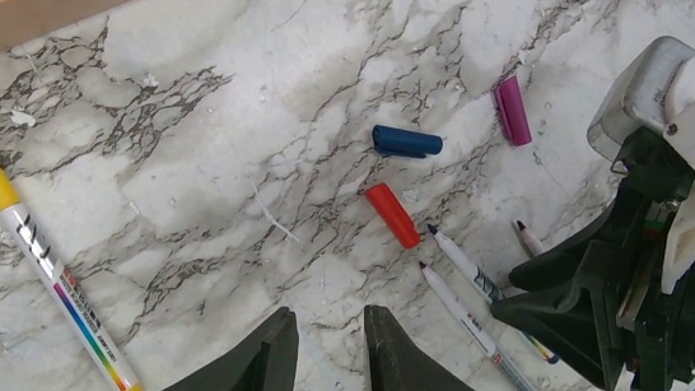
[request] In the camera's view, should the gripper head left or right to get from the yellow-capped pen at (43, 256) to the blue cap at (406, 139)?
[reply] Right
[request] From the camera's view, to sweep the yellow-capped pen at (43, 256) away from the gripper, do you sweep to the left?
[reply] Yes
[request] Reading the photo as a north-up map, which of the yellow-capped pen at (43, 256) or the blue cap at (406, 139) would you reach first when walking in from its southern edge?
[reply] The yellow-capped pen
